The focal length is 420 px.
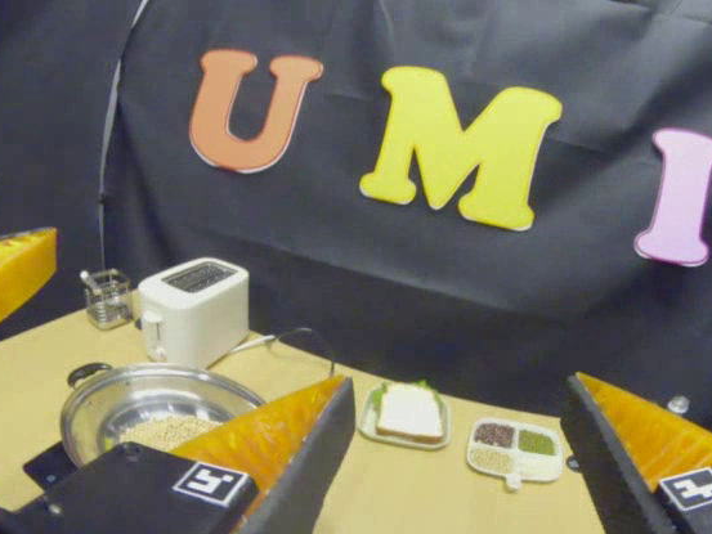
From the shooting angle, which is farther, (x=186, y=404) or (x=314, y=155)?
(x=314, y=155)

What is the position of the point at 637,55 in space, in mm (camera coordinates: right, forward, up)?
(543, 582, 481)

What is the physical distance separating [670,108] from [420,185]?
0.55m

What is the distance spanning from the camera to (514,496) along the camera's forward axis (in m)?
0.49

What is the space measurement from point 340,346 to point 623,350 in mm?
629

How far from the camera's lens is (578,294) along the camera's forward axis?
0.74 meters

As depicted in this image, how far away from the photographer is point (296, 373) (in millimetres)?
746

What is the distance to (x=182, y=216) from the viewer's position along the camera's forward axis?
0.89m

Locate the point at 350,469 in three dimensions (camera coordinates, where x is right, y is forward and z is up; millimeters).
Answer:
(-26, 542, -333)

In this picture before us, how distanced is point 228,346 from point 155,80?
663 mm

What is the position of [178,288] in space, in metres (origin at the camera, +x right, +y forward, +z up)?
(-0.300, 0.650, -0.047)

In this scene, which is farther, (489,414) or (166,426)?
(489,414)

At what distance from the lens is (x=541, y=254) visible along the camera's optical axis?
2.458 feet

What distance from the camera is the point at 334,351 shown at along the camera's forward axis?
948 mm

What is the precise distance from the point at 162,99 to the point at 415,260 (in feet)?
2.28

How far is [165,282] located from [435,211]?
532 mm

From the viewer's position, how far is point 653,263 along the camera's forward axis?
668 mm

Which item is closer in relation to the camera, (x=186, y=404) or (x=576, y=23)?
(x=186, y=404)

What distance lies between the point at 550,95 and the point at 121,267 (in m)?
1.10

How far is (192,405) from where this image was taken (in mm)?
524

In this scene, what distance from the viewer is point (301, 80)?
2.589 feet
